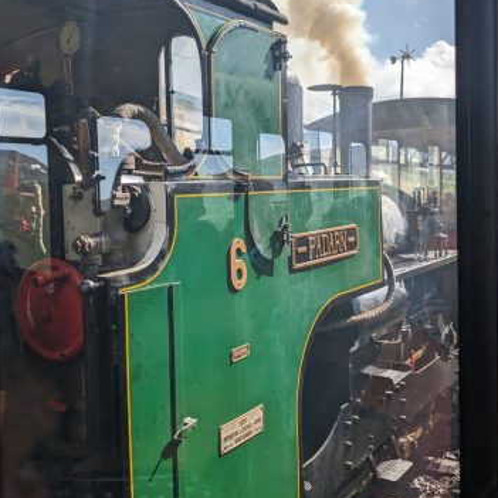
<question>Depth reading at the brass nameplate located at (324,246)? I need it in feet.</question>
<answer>~13.7 feet</answer>
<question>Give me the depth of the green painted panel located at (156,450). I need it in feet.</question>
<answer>~10.9 feet</answer>
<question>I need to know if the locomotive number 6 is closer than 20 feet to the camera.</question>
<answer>yes</answer>
